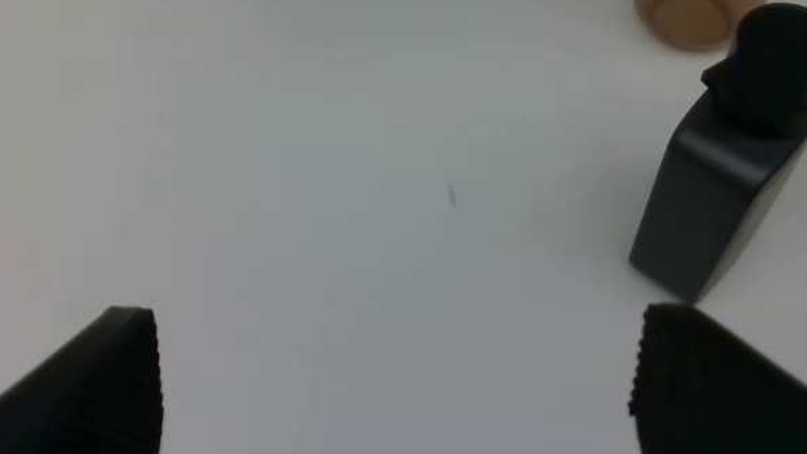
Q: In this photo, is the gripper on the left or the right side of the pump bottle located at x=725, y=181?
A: left
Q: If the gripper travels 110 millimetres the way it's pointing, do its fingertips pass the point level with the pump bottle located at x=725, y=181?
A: no
